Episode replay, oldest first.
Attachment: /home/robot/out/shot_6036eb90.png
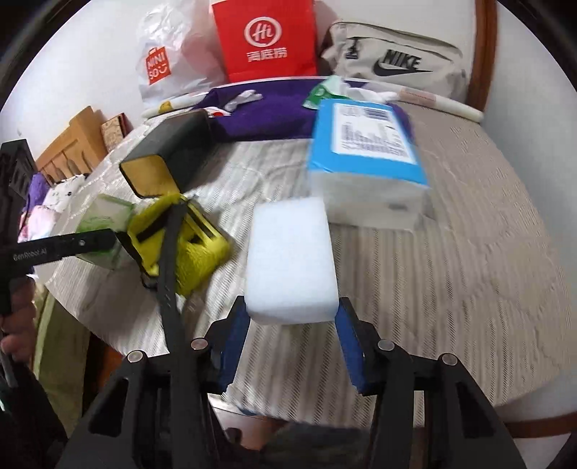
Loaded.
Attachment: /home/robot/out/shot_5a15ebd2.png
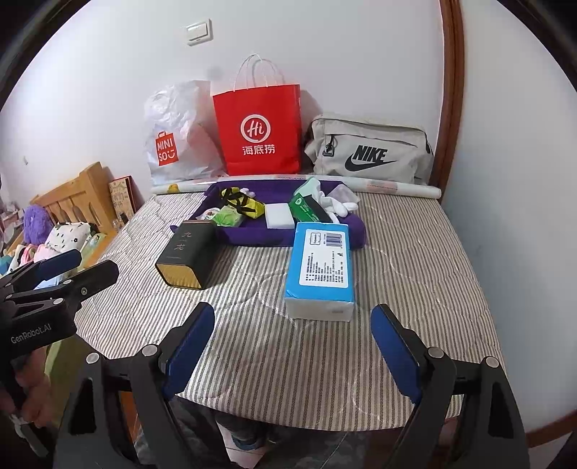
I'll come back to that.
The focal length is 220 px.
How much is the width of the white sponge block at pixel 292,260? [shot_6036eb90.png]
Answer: About 1.9 in, judging by the image.
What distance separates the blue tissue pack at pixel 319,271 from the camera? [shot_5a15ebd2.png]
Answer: It's about 11.8 in away.
